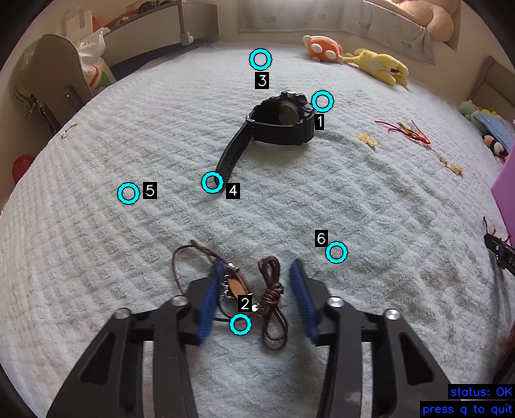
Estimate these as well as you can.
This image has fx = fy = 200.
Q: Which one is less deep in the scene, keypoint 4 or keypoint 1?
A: keypoint 4
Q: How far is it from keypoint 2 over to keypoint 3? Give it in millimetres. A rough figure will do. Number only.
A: 604
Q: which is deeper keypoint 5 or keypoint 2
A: keypoint 5
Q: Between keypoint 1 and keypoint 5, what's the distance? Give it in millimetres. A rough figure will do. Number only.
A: 291
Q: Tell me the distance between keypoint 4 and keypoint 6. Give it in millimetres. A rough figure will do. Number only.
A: 110
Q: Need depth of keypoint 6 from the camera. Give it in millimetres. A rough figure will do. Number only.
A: 124
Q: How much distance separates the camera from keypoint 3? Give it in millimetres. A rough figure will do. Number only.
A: 434
